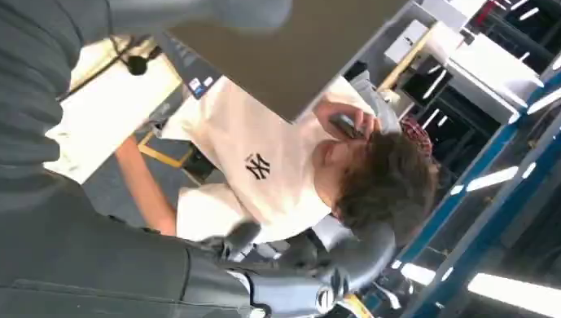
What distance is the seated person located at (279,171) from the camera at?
about 87.5 centimetres
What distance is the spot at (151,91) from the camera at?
about 54.7 centimetres
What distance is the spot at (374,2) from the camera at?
about 33.8 centimetres
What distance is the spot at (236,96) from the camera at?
about 91.9 centimetres
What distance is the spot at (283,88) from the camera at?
about 32.0 centimetres
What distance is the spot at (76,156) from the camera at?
about 50.3 centimetres
